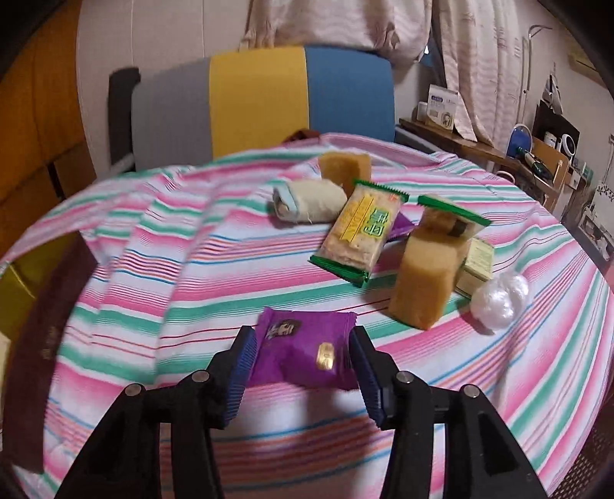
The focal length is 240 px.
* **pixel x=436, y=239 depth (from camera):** 163 mm
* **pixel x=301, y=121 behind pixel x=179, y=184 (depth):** 428 mm
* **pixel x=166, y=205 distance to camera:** 279 mm
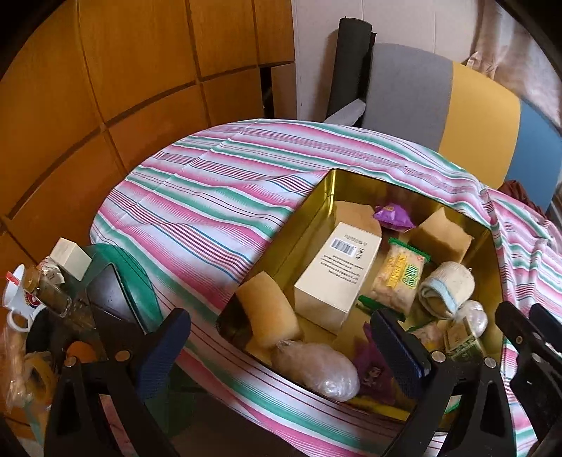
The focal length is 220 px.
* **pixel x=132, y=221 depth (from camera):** 329 mm
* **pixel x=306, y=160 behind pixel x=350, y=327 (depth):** 207 mm
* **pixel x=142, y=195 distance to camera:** 383 mm
